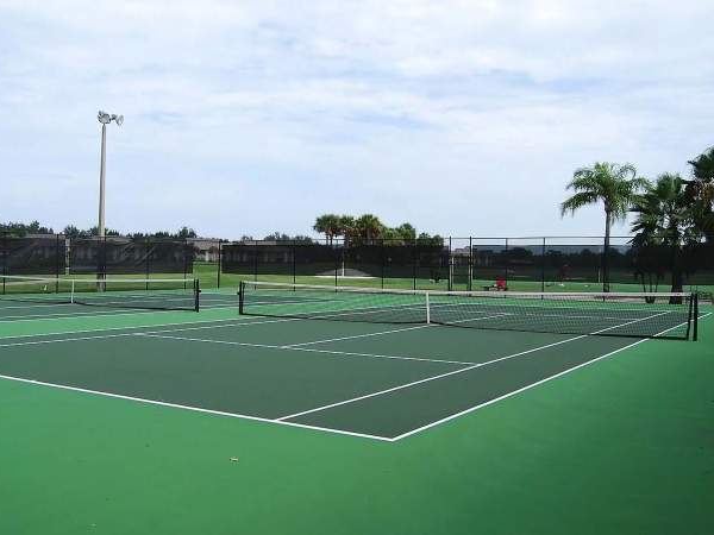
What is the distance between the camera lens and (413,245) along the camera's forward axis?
33.4 metres

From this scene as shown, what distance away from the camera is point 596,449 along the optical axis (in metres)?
6.16

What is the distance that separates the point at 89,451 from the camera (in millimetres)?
5732

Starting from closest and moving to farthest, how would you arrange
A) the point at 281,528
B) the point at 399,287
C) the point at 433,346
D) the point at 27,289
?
the point at 281,528
the point at 433,346
the point at 27,289
the point at 399,287

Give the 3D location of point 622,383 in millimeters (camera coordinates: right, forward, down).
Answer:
(3312, 9528, 1449)

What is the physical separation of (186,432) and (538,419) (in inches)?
131

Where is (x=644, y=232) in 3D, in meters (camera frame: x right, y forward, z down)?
(10.50, 28.01, -1.28)

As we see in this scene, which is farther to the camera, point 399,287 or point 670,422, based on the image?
point 399,287

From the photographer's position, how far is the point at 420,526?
14.2 ft

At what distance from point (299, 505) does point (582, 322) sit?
15384 mm

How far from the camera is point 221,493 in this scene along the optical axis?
4791mm

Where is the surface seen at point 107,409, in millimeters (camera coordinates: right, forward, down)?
(-2472, 7287, 1411)

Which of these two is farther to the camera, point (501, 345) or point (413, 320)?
point (413, 320)

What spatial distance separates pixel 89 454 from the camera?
5628mm

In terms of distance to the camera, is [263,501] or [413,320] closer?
[263,501]

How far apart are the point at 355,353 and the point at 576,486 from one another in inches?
278

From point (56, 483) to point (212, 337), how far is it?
921cm

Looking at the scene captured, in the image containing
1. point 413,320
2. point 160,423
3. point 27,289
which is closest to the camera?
point 160,423

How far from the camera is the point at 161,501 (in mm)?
4618

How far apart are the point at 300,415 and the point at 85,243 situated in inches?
1000

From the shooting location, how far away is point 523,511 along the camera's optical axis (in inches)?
182

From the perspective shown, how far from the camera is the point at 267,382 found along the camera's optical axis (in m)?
9.08

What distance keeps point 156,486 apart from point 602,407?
496 centimetres
